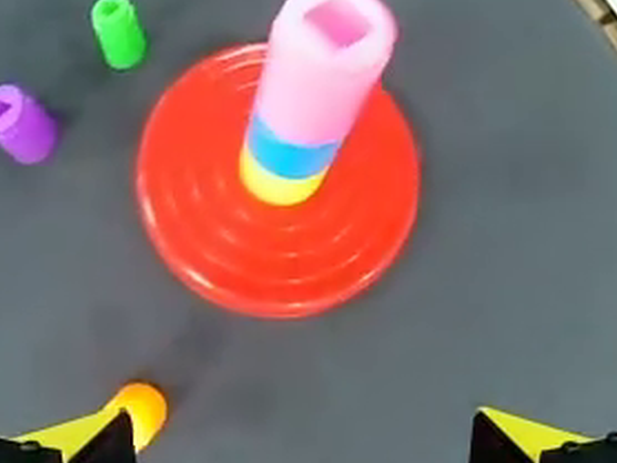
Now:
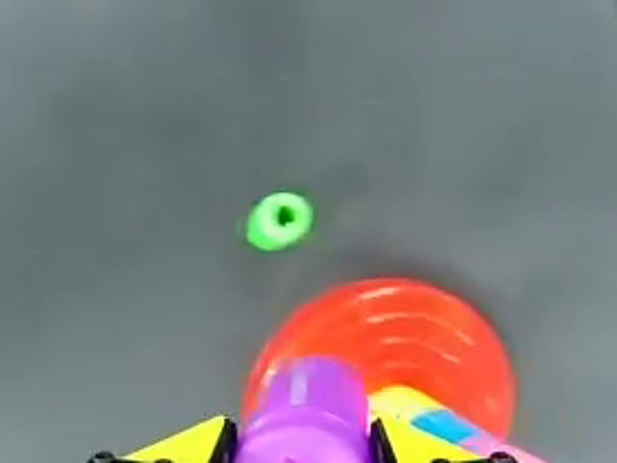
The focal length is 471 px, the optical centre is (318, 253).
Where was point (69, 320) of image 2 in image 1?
out of view
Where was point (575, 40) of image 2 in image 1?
out of view
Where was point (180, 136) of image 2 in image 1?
[46, 19]
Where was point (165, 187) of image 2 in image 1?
[40, 55]
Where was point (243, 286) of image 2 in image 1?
[114, 100]
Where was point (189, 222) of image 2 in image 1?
[62, 71]
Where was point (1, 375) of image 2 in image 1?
out of view
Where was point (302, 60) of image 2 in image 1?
out of view
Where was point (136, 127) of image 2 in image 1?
[13, 27]
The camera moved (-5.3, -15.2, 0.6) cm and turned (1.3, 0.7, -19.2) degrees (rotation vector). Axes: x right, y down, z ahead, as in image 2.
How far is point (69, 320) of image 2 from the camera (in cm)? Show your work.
In image 1: out of view, so can't triangulate
Depth by eye ≈ 24.6 cm
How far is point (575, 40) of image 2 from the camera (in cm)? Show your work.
In image 1: out of view, so can't triangulate
Depth by eye ≈ 34.1 cm
